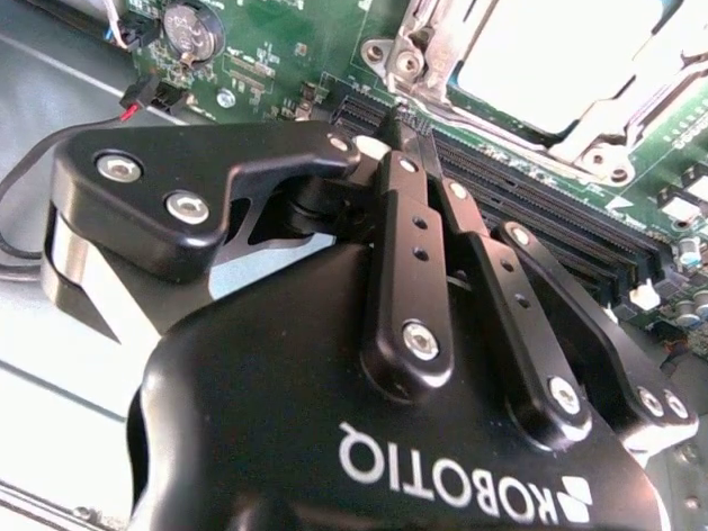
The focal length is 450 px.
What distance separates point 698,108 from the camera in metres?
0.130

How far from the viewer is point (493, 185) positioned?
17.1cm

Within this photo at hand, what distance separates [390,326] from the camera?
63mm

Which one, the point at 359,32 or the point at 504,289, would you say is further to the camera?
the point at 359,32

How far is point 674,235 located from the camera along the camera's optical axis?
6.45 inches

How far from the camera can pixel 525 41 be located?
4.89 inches

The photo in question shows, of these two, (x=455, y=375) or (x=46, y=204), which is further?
(x=46, y=204)

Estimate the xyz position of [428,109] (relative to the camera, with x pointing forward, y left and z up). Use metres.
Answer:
(0.155, -0.026, 0.054)

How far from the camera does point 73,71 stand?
7.56 inches

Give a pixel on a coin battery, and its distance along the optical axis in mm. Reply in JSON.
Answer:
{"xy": [187, 28], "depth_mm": 160}

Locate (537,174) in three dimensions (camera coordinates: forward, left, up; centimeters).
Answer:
(16.4, -6.8, 3.3)

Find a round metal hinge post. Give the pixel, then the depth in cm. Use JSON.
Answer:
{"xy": [404, 64], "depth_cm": 14.4}

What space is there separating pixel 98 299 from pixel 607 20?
13.5cm

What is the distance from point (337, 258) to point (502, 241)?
50mm

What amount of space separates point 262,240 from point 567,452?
0.077 meters

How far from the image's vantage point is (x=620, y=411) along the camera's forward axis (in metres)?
0.081

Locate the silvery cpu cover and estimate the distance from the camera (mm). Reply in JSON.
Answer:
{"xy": [588, 129], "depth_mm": 138}

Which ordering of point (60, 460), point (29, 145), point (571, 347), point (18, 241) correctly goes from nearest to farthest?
point (571, 347) < point (60, 460) < point (18, 241) < point (29, 145)

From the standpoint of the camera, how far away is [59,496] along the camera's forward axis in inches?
4.45

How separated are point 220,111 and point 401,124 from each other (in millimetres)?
98
